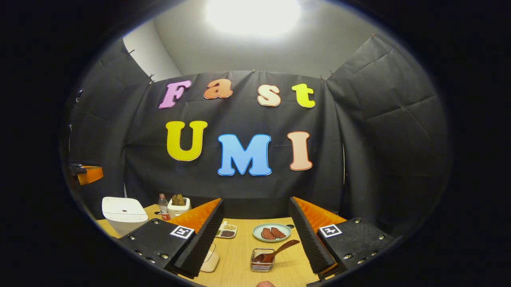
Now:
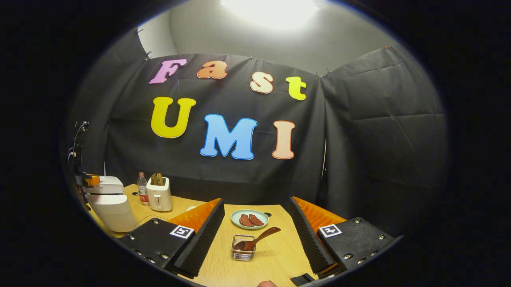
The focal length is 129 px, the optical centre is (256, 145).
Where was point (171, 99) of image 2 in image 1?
[182, 123]
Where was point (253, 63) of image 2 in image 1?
[256, 76]
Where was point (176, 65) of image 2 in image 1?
[182, 87]
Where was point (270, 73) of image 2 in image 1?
[275, 84]
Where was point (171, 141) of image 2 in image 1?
[188, 164]
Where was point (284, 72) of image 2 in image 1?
[288, 81]
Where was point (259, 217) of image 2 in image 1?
[282, 229]
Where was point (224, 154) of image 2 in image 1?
[242, 172]
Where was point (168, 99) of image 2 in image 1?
[180, 123]
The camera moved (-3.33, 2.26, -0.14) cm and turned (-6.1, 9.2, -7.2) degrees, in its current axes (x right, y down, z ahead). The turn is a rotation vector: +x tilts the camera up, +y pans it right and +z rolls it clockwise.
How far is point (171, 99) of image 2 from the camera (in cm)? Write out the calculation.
Same point in image 1: (182, 123)
Lens distortion: too large to triangulate
Depth by eye ≈ 72.0 cm
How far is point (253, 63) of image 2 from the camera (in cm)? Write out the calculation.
Same point in image 1: (256, 76)
Lens distortion: too large to triangulate
Depth by eye ≈ 92.0 cm
